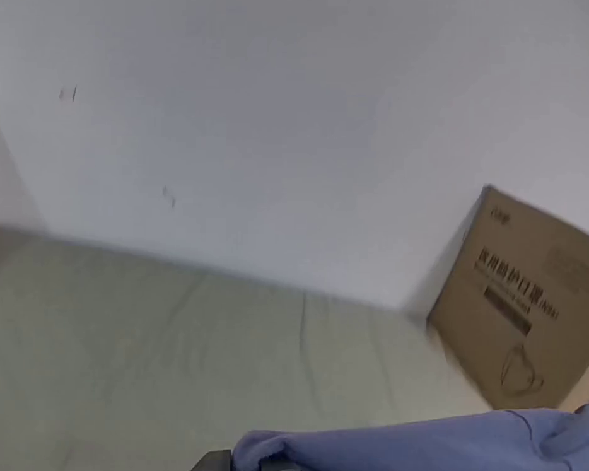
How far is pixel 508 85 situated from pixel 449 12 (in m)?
0.29

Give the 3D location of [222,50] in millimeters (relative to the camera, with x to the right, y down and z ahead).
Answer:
(-167, -477, 833)

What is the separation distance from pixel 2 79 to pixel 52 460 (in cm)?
98.2

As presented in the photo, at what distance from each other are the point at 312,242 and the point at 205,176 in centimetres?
35.5

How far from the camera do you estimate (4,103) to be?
0.74 metres

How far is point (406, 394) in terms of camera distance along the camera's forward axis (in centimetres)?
70.9

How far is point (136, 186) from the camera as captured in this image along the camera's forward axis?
903mm

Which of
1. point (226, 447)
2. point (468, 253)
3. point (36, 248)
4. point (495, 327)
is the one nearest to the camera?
point (226, 447)

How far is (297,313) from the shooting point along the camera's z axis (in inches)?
35.49

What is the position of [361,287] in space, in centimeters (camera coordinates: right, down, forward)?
(21.6, 16.2, 112.5)

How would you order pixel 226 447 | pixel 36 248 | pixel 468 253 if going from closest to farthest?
pixel 226 447
pixel 36 248
pixel 468 253

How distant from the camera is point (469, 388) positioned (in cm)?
82.8

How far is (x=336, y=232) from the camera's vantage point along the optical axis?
1.05 meters

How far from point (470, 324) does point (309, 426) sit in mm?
691

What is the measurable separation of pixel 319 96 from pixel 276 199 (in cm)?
30.3

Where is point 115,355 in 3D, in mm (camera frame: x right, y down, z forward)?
(-304, 198, 529)

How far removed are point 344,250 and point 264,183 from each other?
31.2 cm

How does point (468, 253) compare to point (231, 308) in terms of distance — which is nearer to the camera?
point (231, 308)

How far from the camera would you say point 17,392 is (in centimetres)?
37.3

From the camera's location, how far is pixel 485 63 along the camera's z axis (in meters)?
0.95

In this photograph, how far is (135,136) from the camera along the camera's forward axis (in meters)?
0.86

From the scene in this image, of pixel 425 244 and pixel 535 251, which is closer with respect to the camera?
pixel 535 251
